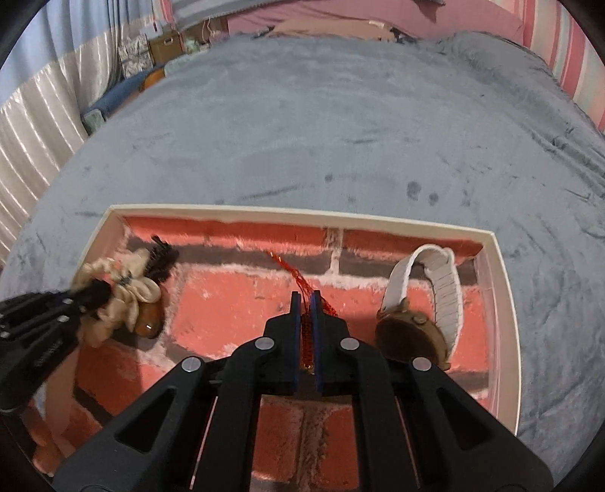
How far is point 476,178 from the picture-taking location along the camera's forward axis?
0.686 ft

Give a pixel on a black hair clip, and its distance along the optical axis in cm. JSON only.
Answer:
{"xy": [163, 259], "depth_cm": 16.3}

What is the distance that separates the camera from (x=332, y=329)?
3.31 inches

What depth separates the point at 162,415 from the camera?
4.2 centimetres

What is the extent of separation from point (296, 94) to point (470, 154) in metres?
0.28

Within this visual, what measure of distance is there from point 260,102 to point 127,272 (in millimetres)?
311

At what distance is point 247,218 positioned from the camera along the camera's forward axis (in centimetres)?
15.7

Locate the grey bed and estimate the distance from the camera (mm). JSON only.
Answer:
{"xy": [340, 132], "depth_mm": 254}

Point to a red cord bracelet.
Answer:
[298, 278]

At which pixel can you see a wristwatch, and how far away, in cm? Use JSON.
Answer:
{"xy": [416, 322], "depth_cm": 9.6}

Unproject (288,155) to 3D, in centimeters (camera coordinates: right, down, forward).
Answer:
(-1.5, -8.9, 23.3)

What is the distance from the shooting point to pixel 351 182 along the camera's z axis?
206mm

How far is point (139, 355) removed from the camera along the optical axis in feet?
0.41

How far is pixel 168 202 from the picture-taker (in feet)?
0.69

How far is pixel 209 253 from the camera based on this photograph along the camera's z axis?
0.17 m

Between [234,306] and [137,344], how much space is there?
86 mm

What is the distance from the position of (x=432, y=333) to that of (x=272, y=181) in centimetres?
18.0

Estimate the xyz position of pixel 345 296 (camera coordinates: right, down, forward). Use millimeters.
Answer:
(28, 36, 147)

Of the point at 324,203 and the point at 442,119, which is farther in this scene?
the point at 442,119

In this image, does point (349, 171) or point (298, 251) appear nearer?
point (298, 251)

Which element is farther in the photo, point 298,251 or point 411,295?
point 298,251
